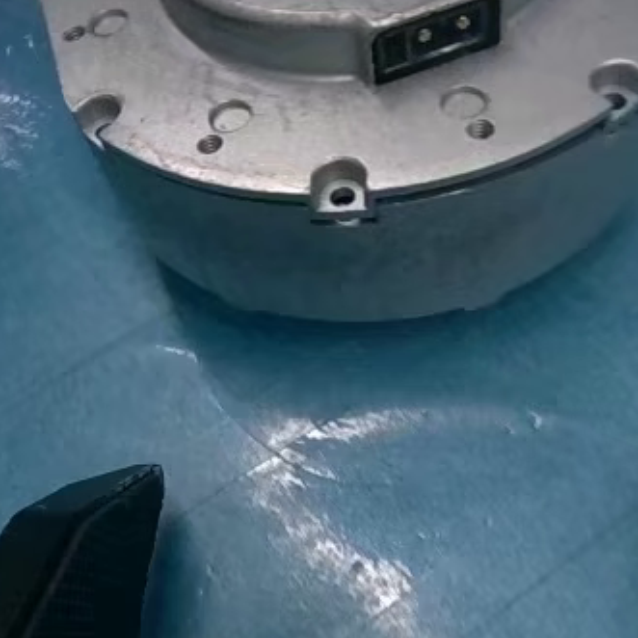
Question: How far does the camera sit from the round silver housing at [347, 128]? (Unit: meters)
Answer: About 0.092 meters

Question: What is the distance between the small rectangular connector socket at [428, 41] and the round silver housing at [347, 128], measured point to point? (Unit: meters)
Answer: About 0.015 meters

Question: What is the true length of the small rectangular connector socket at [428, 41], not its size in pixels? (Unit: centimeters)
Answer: About 1.6 centimeters

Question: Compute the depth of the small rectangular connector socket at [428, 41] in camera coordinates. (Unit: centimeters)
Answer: About 9.2 centimeters

